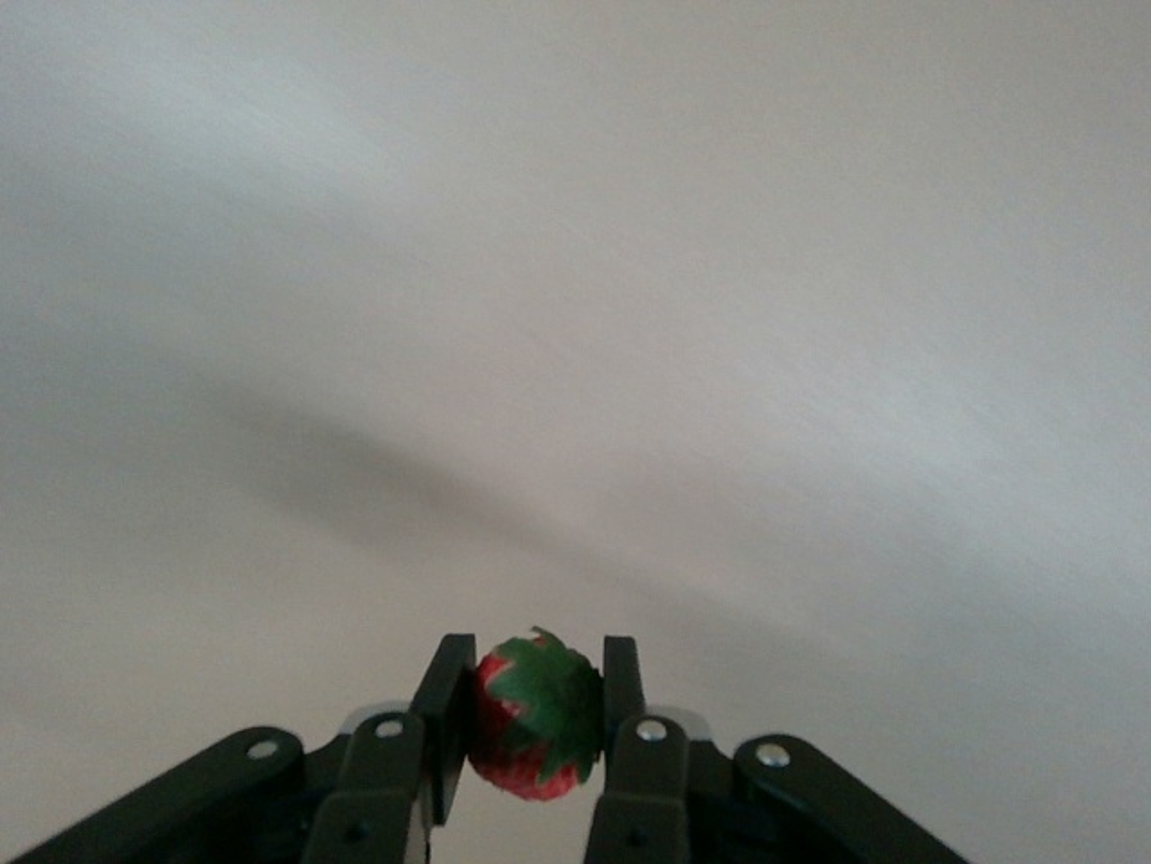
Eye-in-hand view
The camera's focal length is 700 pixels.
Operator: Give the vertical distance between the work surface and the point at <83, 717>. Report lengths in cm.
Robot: 0.0
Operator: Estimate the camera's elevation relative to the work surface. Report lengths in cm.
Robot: 25.7
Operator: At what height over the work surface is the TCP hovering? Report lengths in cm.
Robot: 10.4
